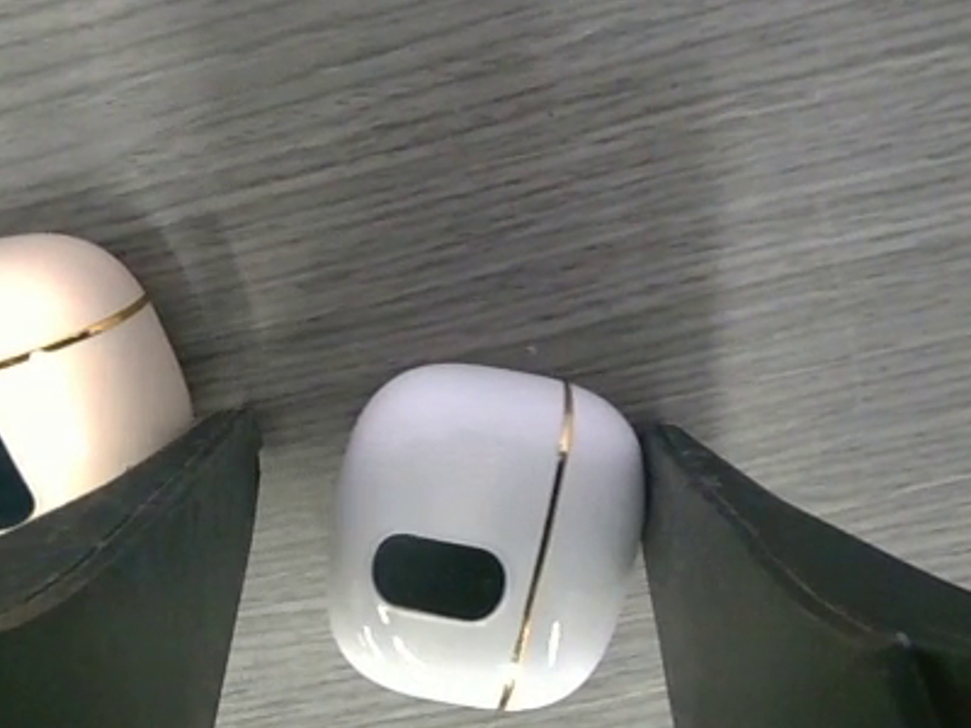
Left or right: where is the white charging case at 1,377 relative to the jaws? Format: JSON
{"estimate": "left"}
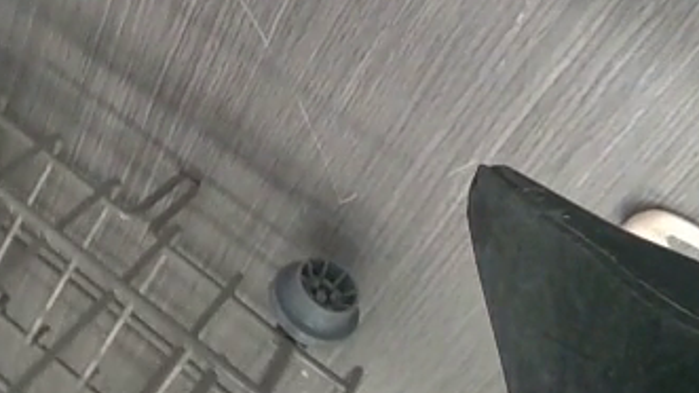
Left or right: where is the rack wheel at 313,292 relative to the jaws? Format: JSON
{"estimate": "right"}
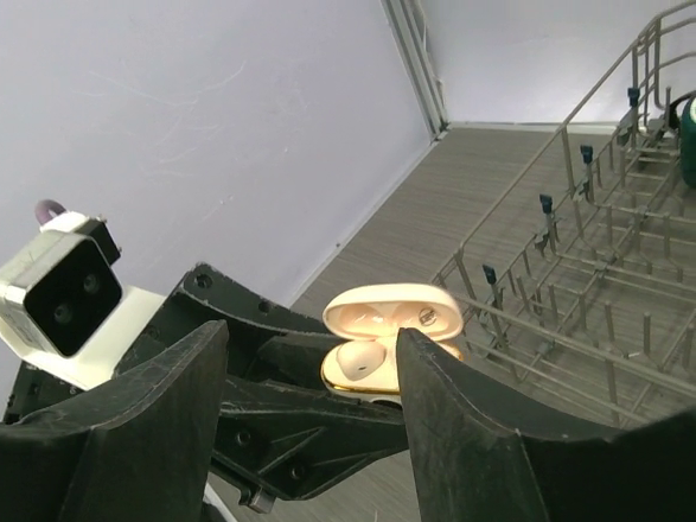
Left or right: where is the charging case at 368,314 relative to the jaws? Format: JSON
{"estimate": "right"}
